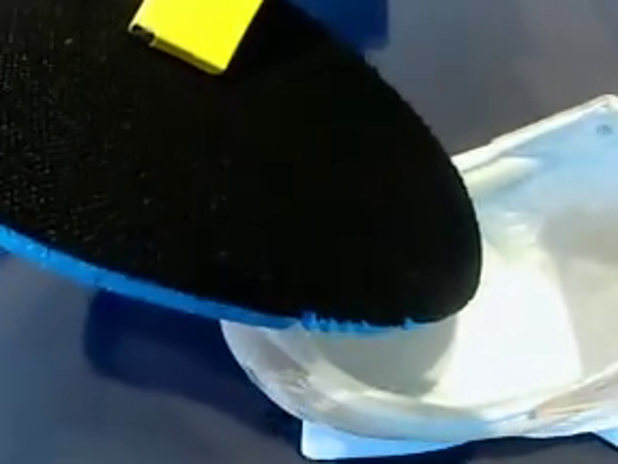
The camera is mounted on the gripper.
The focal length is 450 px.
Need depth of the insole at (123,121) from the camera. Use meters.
about 0.071 meters

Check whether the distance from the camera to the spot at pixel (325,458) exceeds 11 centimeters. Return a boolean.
true

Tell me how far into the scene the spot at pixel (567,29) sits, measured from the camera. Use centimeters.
about 29.0 centimeters

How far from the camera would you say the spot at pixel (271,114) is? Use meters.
about 0.087 meters

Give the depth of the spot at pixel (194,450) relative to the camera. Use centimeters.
about 19.8 centimeters

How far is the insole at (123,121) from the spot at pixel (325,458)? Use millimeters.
about 162 millimeters

